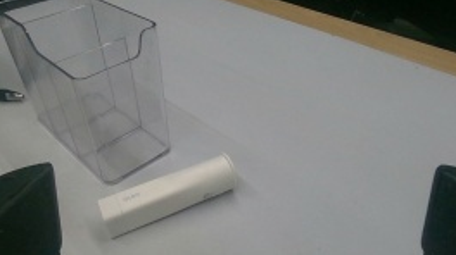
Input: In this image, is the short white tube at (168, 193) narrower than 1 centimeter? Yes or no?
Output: no
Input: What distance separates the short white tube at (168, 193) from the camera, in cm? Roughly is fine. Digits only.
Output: 23
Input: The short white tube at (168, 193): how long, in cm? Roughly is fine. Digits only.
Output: 9
